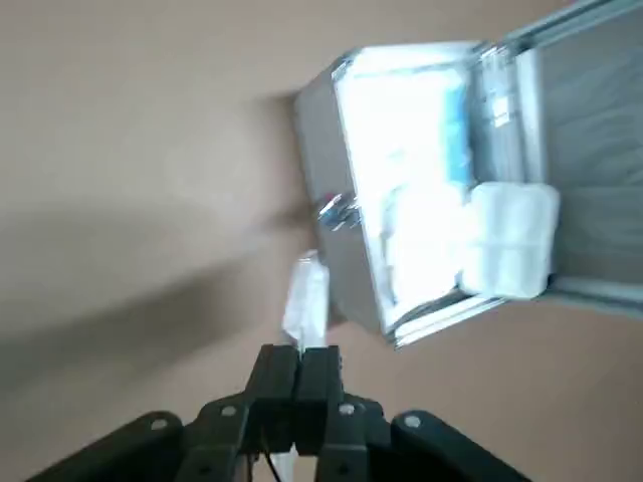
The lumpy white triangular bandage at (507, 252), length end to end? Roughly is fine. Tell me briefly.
Around 111 millimetres, longest side.

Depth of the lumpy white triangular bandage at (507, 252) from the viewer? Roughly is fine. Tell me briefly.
Roughly 385 millimetres.

